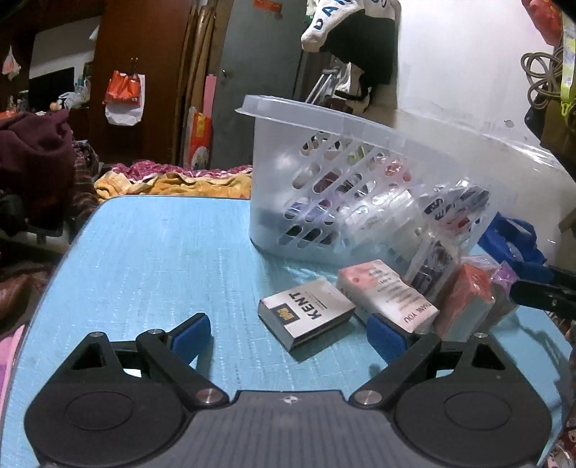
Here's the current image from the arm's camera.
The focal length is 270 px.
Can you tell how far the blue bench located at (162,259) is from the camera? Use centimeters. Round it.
It's roughly 20 cm from the lens.
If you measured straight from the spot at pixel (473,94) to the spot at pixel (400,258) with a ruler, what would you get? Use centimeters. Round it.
Roughly 88 cm.
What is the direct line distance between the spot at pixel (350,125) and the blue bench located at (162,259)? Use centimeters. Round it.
Roughly 17 cm in a straight line.
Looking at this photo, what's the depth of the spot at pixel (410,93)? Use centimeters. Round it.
It's 93 cm away.
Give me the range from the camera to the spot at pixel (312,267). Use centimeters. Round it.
Somewhere near 23 cm.
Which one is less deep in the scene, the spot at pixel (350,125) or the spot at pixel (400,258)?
That would be the spot at pixel (350,125).
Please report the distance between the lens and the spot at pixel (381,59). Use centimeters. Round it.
It's about 94 cm away.
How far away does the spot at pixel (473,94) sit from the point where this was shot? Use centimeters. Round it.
Close to 64 cm.
